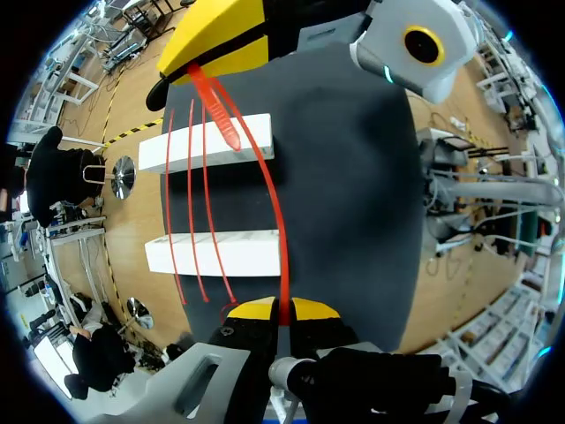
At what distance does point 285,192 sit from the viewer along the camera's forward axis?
40.6 cm

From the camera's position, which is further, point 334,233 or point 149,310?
point 149,310

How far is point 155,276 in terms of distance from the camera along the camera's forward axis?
1233mm

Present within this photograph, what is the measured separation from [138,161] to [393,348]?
6.448 ft

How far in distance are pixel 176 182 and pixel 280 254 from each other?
314mm

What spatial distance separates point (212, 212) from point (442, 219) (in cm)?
125.9

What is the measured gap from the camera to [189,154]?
283 millimetres

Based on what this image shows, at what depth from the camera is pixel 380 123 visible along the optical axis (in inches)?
15.31

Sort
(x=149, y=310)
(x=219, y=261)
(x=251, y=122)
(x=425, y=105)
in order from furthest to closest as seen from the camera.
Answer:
(x=149, y=310) > (x=425, y=105) > (x=219, y=261) > (x=251, y=122)

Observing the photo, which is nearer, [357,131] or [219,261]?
[219,261]

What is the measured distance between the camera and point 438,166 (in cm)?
82.5

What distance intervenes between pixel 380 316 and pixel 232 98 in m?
0.72

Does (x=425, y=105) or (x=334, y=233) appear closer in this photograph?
(x=334, y=233)

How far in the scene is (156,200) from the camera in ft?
3.81

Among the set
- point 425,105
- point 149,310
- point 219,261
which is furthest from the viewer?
point 149,310

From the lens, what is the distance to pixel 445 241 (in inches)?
33.66

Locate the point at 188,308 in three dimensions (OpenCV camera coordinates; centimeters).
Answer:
(-27.9, 25.6, 43.5)

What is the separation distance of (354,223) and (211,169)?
0.35 metres

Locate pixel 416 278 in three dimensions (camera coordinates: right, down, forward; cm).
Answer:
(38.4, 17.8, 43.8)

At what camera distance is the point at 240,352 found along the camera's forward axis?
50 millimetres

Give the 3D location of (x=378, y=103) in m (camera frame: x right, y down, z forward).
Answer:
(0.241, -0.303, 0.382)

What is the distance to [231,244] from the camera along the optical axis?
30.5cm

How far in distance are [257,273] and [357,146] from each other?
1.162 ft
